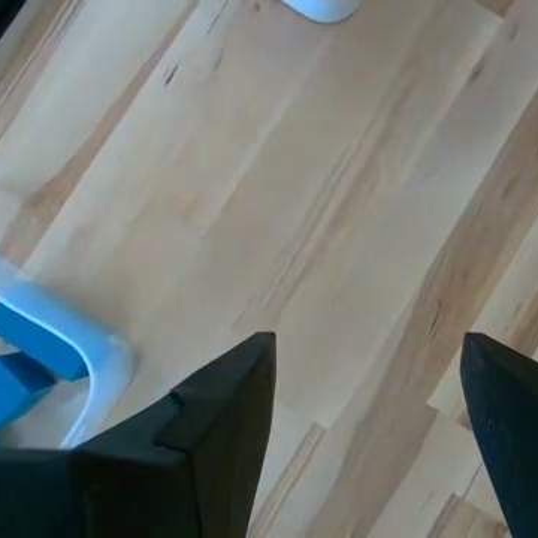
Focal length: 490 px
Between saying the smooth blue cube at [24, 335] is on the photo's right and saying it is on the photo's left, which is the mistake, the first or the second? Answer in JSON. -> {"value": "the first"}
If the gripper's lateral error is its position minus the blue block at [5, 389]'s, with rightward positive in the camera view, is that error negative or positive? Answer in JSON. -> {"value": "positive"}
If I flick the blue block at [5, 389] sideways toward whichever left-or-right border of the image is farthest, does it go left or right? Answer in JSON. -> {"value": "right"}
